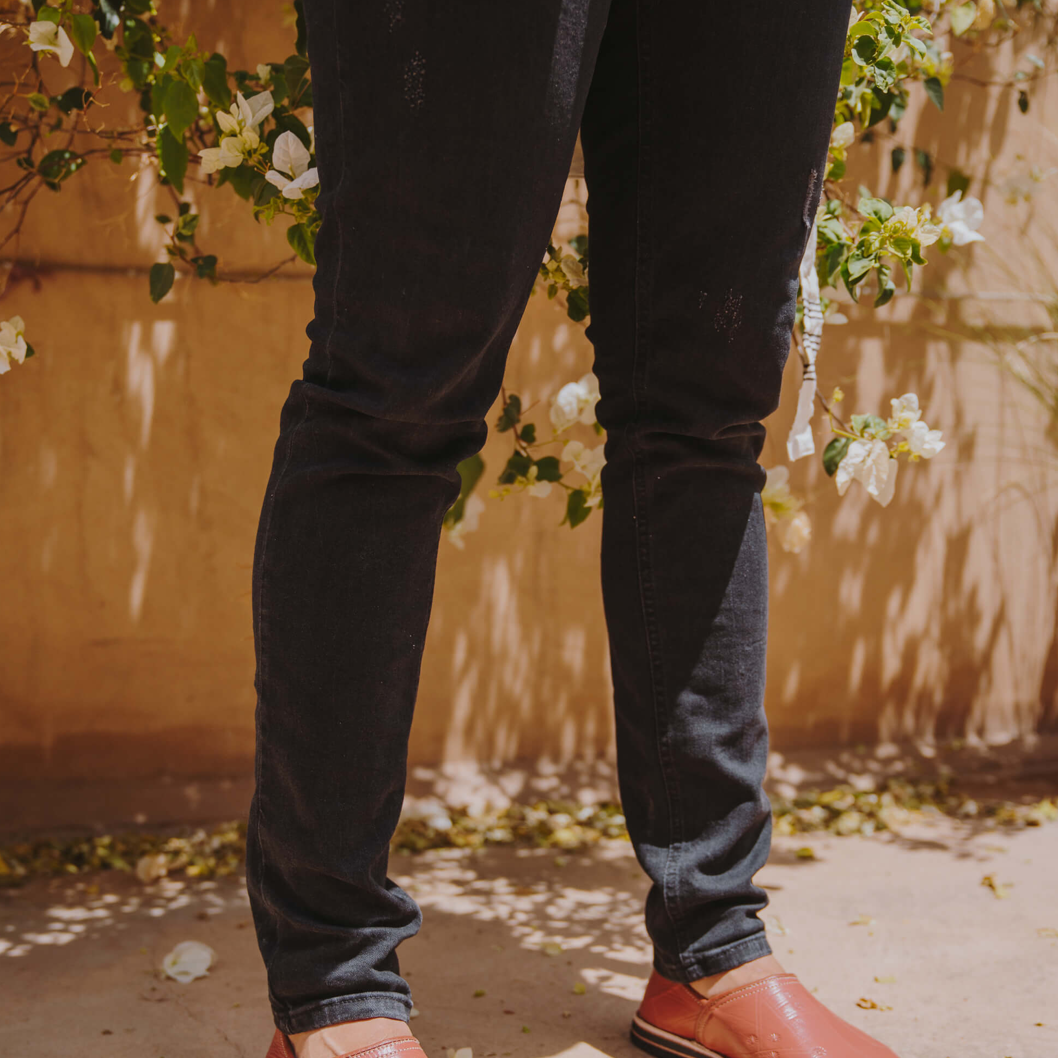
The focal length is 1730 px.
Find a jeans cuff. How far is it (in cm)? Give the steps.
Location: (341, 1010)
Endpoints: (274, 1020), (412, 1002)
Span in pixels = √((412 - 274)² + (1020 - 1002)²) = 139 px
Physical span ≈ 10.3 cm
Distance from the camera = focal length · physical span / span in pixels = 1730 · 10.3 / 139 = 128.2 cm
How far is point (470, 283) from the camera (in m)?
1.194
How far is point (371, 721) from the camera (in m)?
1.242
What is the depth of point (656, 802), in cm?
142.2
